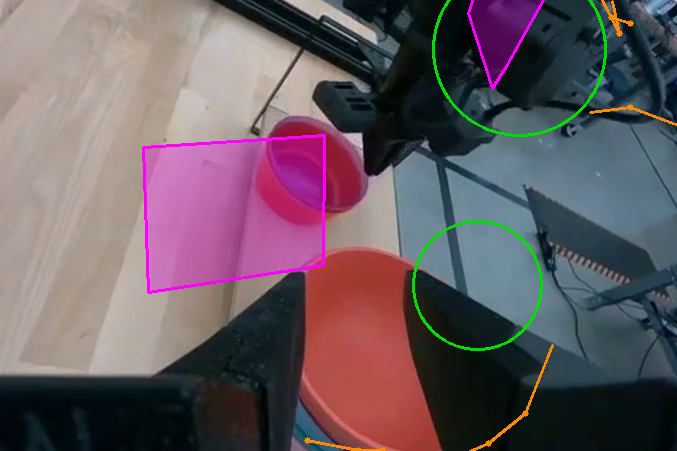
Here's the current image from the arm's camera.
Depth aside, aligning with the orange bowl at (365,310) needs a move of 3 cm to the right and 13 cm down.
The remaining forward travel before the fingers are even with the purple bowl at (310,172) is 39 cm.
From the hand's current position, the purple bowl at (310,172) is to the left.
